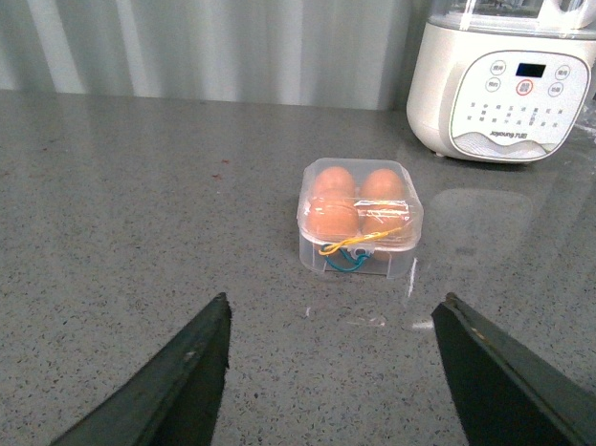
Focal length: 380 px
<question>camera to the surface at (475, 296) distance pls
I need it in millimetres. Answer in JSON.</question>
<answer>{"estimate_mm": 298}</answer>
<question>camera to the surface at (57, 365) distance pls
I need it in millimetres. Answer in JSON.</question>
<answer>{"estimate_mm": 227}</answer>
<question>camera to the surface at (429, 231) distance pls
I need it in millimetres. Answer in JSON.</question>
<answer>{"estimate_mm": 378}</answer>
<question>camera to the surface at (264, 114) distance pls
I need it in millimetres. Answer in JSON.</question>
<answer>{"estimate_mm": 686}</answer>
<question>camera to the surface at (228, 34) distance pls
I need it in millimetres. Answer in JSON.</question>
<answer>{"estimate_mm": 685}</answer>
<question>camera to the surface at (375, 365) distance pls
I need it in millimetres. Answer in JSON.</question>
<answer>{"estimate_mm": 238}</answer>
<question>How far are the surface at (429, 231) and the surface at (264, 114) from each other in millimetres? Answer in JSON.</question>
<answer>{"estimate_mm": 415}</answer>
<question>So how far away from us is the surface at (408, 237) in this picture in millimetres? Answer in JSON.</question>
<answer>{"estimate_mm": 295}</answer>
